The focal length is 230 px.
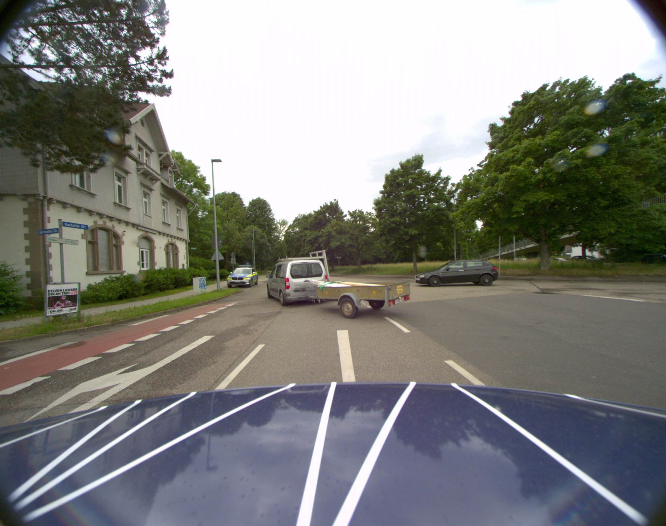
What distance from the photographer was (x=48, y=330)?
6.23 m

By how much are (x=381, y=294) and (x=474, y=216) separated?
1632cm

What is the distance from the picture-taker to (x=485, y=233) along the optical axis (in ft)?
72.9

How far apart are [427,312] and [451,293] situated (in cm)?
456

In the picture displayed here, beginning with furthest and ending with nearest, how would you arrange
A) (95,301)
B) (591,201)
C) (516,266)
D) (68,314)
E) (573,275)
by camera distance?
(516,266) → (573,275) → (591,201) → (95,301) → (68,314)

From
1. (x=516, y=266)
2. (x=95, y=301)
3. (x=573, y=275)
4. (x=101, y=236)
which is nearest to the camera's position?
(x=95, y=301)

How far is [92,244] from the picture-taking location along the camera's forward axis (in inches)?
494

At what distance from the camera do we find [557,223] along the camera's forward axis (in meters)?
18.2

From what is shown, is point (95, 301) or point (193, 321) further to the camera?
point (95, 301)

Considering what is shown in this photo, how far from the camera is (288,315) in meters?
7.93

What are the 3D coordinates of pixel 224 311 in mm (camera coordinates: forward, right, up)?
(9127, -4274, -1774)

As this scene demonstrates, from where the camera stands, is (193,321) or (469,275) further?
(469,275)

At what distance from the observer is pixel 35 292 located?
9.69m

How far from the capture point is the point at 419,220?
1032 inches

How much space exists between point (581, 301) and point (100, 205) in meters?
22.5

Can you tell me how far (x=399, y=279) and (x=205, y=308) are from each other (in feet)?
53.0

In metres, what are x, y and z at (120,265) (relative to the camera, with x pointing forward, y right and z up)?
(14.69, -13.42, 0.01)

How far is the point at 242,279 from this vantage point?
60.6ft

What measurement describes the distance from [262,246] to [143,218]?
34.9 meters

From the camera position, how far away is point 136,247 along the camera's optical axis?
1647 cm

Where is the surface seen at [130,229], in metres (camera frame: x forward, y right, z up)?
(15.88, -13.81, 2.44)

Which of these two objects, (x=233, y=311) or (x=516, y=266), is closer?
(x=233, y=311)

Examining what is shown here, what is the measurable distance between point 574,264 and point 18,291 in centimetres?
3267
